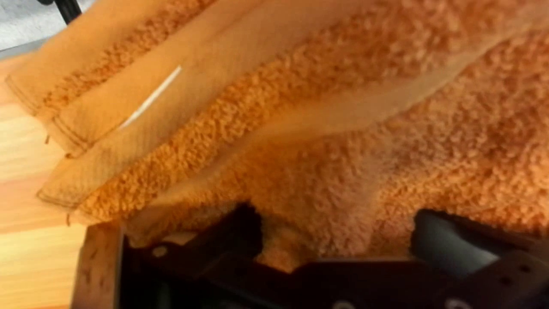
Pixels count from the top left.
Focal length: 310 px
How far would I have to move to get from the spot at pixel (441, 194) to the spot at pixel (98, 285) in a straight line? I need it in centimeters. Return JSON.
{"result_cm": 11.0}
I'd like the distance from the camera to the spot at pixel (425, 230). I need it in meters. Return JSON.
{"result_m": 0.111}
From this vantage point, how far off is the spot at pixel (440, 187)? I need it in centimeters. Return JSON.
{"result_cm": 10.9}
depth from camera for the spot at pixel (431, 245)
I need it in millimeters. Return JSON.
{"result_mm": 108}
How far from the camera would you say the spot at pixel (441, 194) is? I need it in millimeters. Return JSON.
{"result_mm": 110}
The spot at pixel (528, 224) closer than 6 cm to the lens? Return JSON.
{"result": false}
